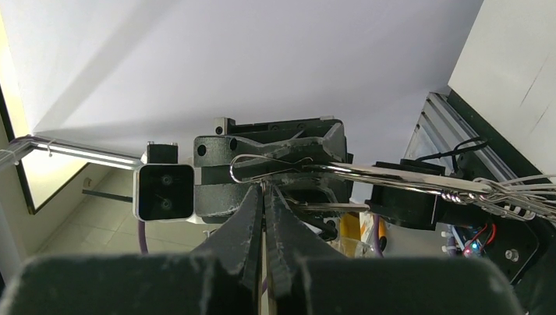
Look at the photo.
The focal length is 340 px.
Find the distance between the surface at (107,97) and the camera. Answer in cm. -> Around 76.8 centimeters
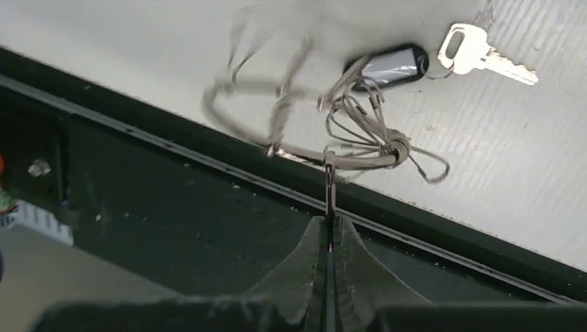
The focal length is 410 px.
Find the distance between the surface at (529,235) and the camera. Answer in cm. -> Around 23.5 centimeters
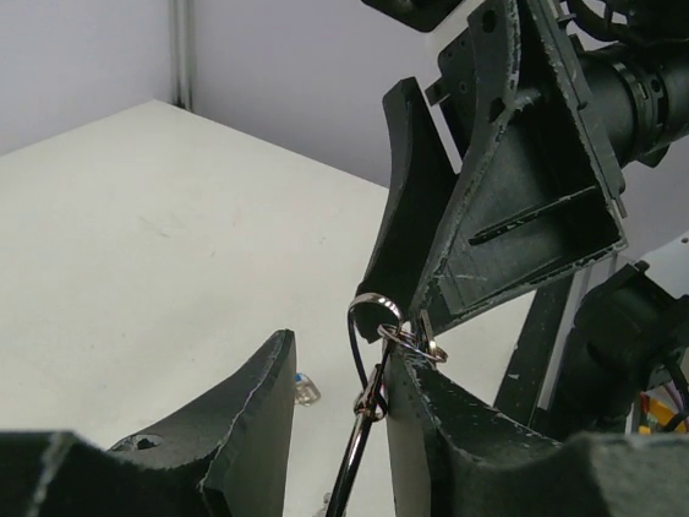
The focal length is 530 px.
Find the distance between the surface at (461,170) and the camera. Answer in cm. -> Around 19.0 centimeters
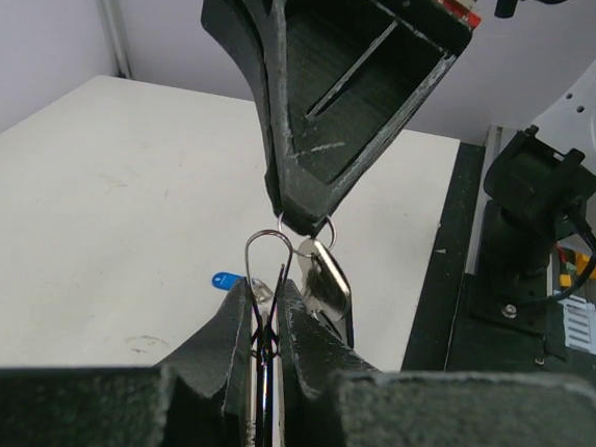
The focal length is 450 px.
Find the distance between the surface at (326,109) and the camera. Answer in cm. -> Around 15.3 centimeters
